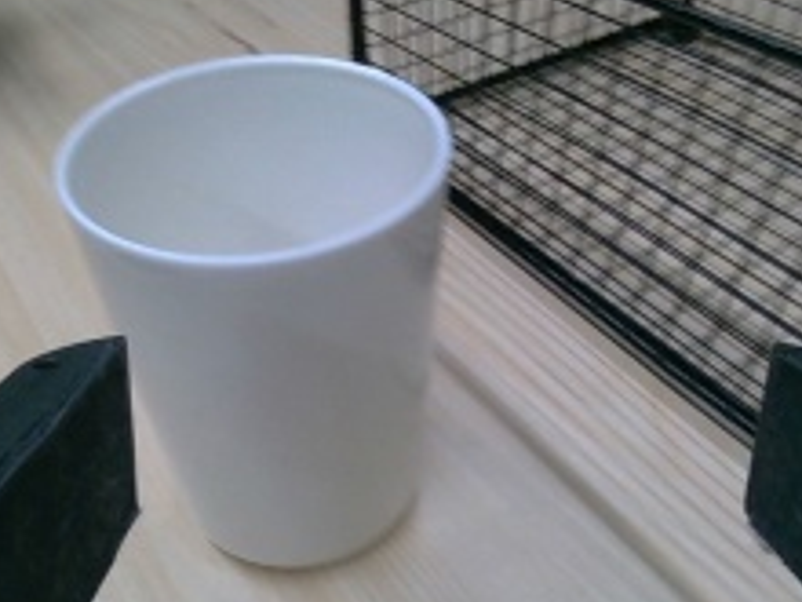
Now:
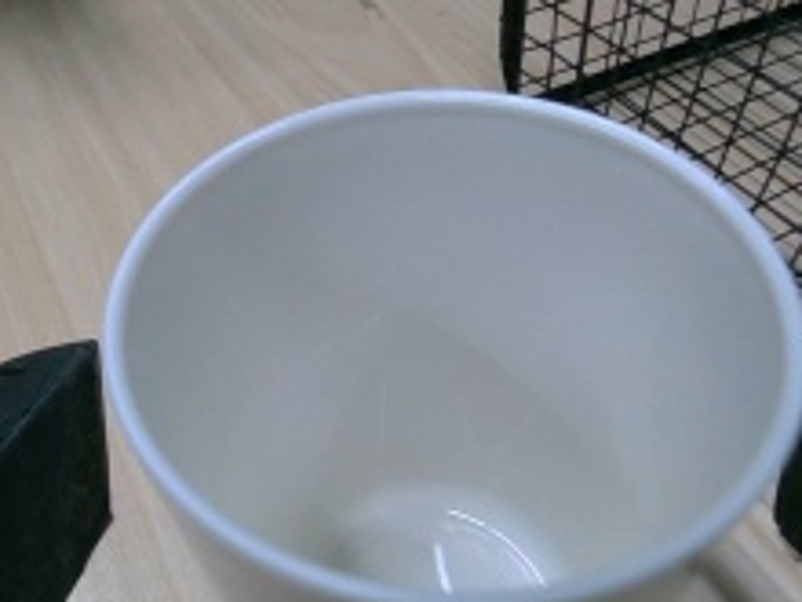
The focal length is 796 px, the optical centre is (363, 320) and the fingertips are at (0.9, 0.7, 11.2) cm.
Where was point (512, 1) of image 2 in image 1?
[357, 38]
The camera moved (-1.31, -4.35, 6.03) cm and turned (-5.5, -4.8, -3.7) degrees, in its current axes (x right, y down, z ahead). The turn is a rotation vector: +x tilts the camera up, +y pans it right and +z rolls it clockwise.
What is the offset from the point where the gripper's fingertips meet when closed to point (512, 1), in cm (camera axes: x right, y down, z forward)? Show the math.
Match in image 1: (357, 38)
Lens distortion: small
Corrected for the turn = (357, 38) rotated by (5.5, 4.8, 3.7) degrees = (447, -50)
Disparity in x = 447 - 512 = -65 px
Pixels from centre = 447 - 363 = 84 px
Depth = (focal length * move right - pixels from centre * move ahead) / disparity = (796 * (-1.31) - 84 * 6.03) / (-65) = (-1042.76 - 506.52) / (-65) = -1549.28 / (-65) = 23.8 cm
Right of the camera = (x - centre x) * depth / focal length = (512 - 363) * 23.8 / 796 = 4.5 cm
Down from the camera = (y - centre y) * depth / focal length = (1 - 320) * 23.8 / 796 = -9.5 cm
Offset = (right, down, depth) - fingertips = (4.5, -9.5, 23.8) - (0.9, 0.7, 11.2) = (3.6, -10.2, 12.6) cm
Between the fingers? no
